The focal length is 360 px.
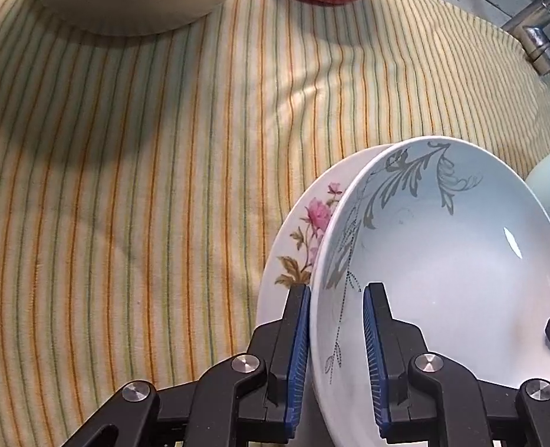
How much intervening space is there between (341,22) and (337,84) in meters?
0.063

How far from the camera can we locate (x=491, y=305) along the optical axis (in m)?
0.171

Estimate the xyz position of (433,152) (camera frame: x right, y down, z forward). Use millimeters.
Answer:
(73, -33, 154)

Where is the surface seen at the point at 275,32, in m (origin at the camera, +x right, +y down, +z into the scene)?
(-0.004, -0.118, 0.204)

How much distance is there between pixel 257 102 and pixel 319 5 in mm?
108

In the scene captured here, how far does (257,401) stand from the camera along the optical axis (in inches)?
2.91

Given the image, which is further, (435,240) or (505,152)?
(505,152)

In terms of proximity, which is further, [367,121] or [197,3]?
[367,121]

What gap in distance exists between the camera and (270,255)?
144 mm

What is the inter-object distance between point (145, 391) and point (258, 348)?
31 mm

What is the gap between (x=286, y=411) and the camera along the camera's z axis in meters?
0.071

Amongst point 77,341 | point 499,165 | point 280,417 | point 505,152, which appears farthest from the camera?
point 505,152

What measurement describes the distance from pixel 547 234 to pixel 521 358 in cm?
7.5

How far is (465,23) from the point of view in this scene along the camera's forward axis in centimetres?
29.9

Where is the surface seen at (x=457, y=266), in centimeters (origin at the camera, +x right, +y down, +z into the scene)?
(9.3, 2.4, 17.0)

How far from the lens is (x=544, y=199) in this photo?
0.609 feet

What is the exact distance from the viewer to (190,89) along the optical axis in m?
0.177

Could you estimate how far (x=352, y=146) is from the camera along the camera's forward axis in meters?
0.202

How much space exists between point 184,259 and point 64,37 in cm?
14.1

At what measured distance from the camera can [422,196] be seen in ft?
0.539

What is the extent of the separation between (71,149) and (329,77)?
15.4 centimetres

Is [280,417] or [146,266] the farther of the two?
[146,266]

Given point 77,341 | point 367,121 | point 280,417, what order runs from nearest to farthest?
point 280,417 < point 77,341 < point 367,121
